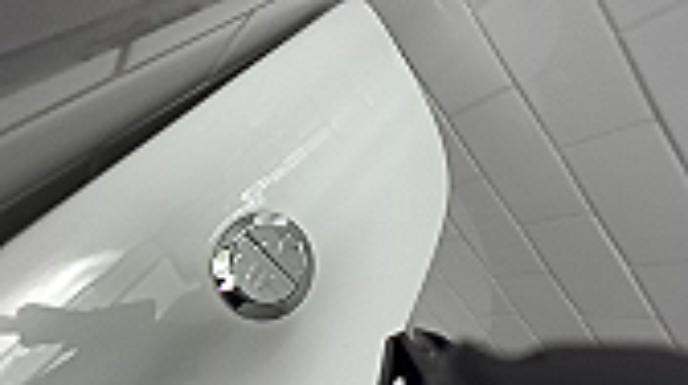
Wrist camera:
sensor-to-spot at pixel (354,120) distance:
280 mm
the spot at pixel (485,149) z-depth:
386 mm
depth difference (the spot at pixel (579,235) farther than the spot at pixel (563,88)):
70 mm
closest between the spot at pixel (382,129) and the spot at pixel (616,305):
the spot at pixel (382,129)
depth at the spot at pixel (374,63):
305 mm
